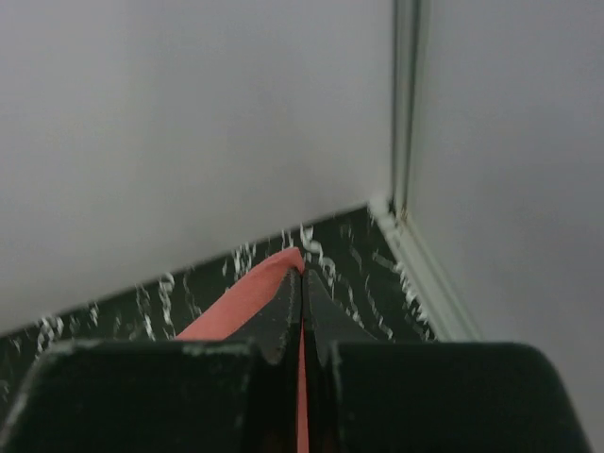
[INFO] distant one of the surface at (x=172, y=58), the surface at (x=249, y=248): the surface at (x=249, y=248)
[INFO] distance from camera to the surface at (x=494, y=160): 34cm
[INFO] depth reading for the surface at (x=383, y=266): 58cm
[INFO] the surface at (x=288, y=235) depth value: 64cm
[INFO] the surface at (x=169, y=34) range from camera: 34cm
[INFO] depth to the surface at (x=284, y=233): 65cm
